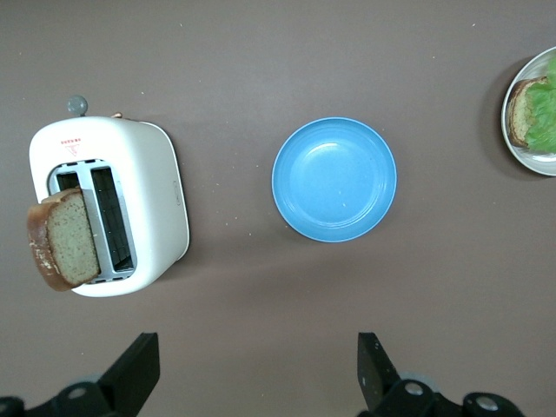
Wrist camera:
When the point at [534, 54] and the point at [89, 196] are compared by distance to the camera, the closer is the point at [89, 196].
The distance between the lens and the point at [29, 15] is 51 centimeters.
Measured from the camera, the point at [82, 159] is 39 centimeters away.
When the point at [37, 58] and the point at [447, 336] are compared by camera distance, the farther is the point at [447, 336].
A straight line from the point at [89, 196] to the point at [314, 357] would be 46 centimeters long.
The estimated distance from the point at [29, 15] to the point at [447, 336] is 87 centimeters.
